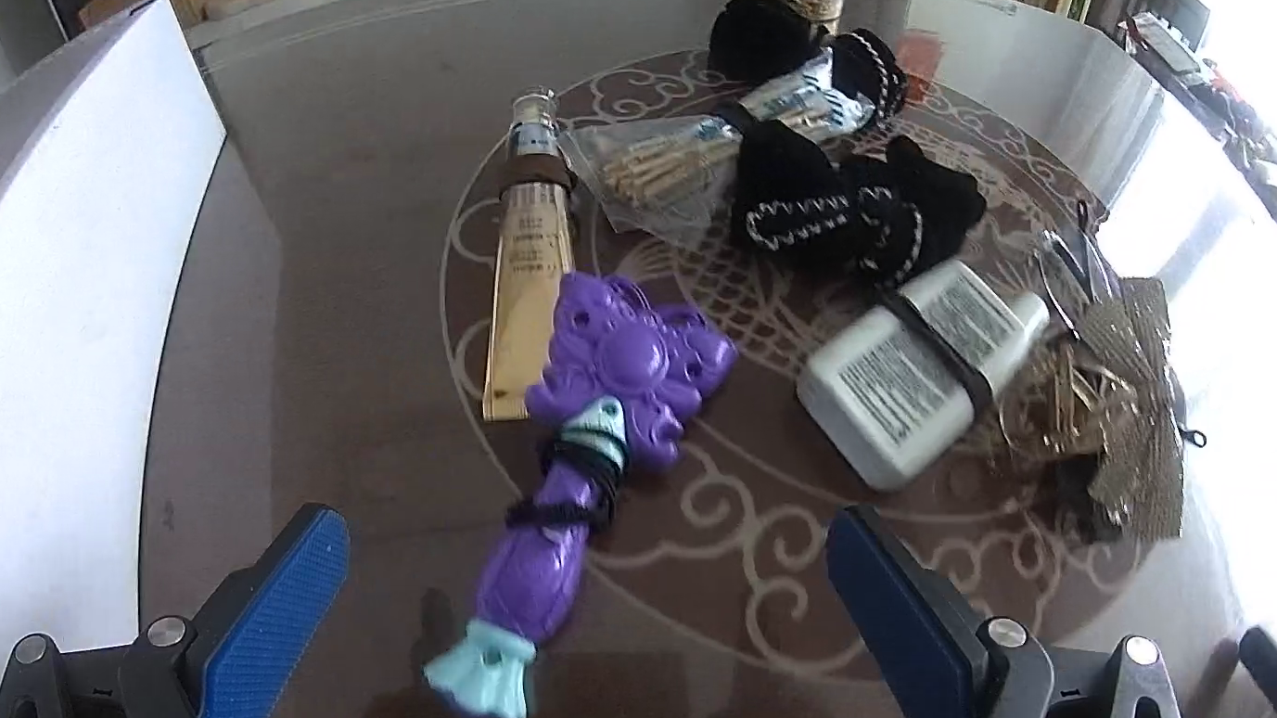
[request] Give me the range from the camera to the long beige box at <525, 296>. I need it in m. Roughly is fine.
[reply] It's roughly 0.18 metres from the lens.
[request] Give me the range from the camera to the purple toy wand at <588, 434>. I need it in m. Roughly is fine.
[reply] It's roughly 0.14 metres from the lens.
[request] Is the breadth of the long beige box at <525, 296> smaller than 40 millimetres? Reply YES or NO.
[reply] YES
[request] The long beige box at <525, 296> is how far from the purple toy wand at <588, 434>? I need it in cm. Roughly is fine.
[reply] About 6 centimetres, straight-line.
